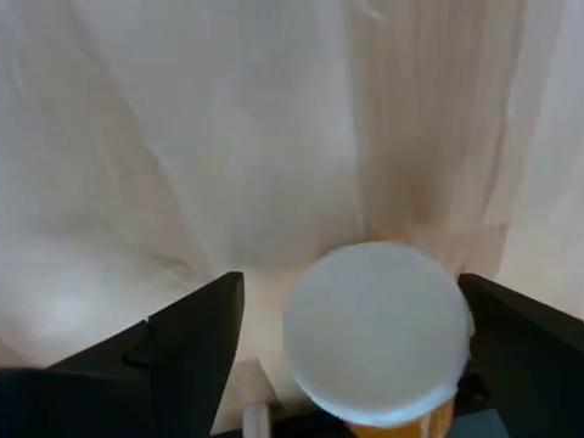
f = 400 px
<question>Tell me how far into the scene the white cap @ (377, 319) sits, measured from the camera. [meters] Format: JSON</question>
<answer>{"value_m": 0.085}</answer>
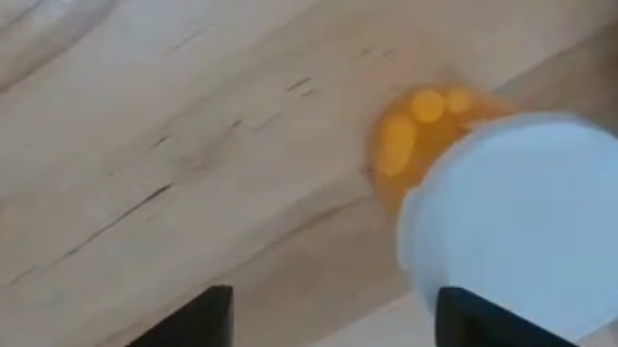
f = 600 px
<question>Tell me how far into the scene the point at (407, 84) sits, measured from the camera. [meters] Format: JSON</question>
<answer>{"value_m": 0.167}</answer>
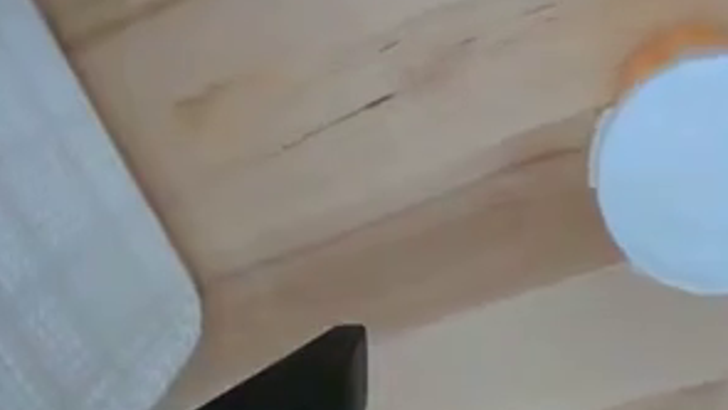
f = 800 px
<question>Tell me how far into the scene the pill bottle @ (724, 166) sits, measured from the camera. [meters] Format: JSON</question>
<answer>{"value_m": 0.138}</answer>
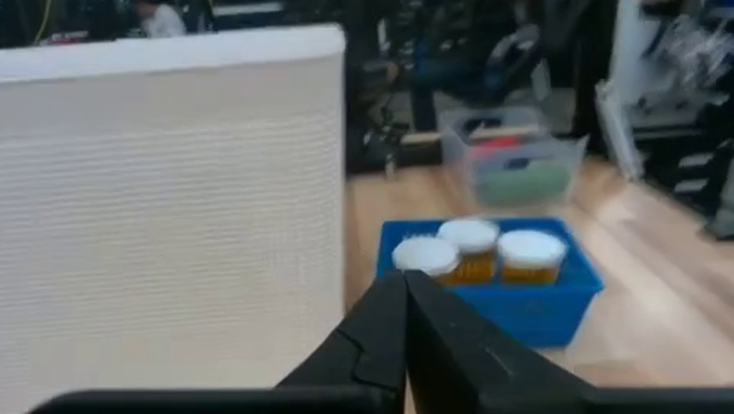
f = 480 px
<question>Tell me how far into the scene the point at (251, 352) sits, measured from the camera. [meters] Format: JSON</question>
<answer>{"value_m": 0.269}</answer>
